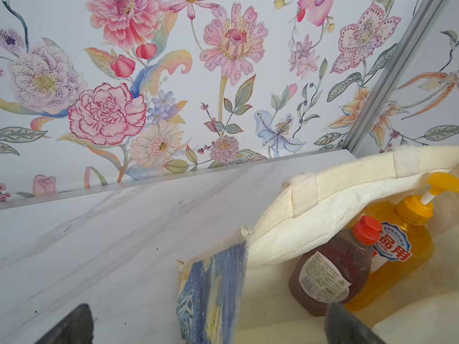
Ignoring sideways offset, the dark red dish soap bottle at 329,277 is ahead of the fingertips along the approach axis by 18.6cm.
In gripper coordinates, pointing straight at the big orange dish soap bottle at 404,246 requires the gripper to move down.
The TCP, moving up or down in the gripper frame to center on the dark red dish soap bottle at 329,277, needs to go 18.1cm down.
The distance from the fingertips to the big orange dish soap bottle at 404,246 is 31.6cm.
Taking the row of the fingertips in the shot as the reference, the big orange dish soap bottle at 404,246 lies above it.
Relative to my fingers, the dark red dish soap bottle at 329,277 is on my right.
